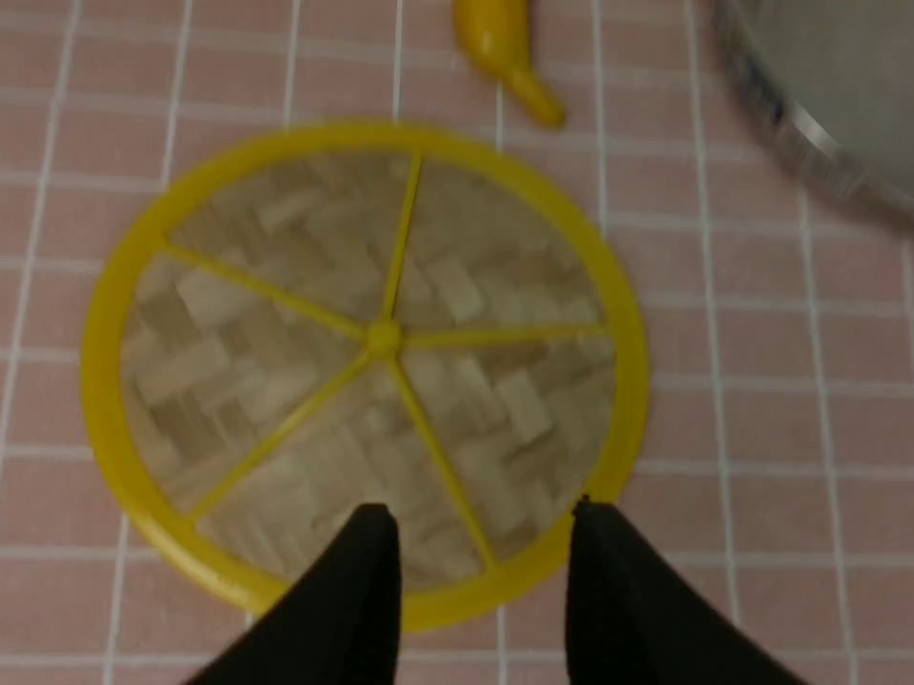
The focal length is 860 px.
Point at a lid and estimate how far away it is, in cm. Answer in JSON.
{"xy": [284, 380], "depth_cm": 30.6}
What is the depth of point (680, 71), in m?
0.397
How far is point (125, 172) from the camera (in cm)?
33.9
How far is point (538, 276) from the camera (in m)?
0.336
